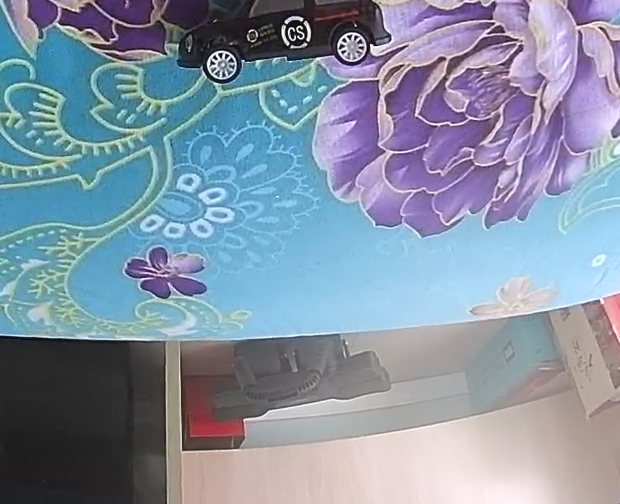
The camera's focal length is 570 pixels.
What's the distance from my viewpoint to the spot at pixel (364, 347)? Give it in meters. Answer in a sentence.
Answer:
That's 1.43 metres.
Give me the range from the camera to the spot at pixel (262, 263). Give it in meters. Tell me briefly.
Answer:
Depth: 0.31 metres.
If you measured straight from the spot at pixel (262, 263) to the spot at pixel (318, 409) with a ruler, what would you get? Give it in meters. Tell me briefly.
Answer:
Best guess: 1.33 metres.
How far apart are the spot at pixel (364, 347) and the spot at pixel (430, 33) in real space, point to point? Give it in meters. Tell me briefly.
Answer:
Around 1.26 metres.
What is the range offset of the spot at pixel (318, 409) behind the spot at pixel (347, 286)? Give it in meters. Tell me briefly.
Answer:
Roughly 1.22 metres.
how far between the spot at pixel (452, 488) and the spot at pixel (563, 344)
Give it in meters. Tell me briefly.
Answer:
About 0.45 metres apart.
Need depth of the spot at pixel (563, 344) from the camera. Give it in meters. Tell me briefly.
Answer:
About 1.36 metres.
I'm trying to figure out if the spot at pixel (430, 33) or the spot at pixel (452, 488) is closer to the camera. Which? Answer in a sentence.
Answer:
The spot at pixel (430, 33) is closer to the camera.
